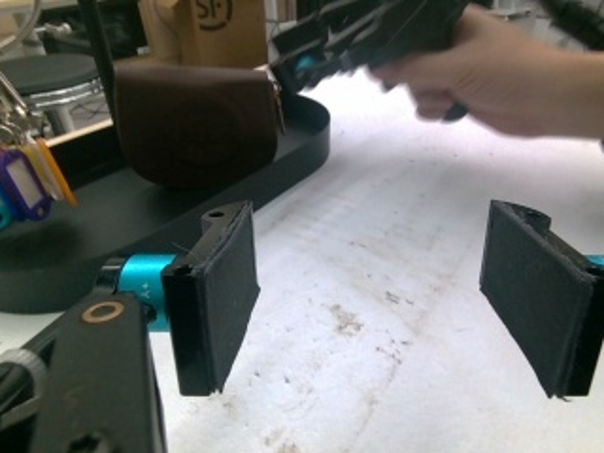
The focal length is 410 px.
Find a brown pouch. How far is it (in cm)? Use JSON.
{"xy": [197, 112], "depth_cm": 26.9}
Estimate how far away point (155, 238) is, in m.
0.226
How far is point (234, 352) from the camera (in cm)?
9.1
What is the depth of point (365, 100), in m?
0.477
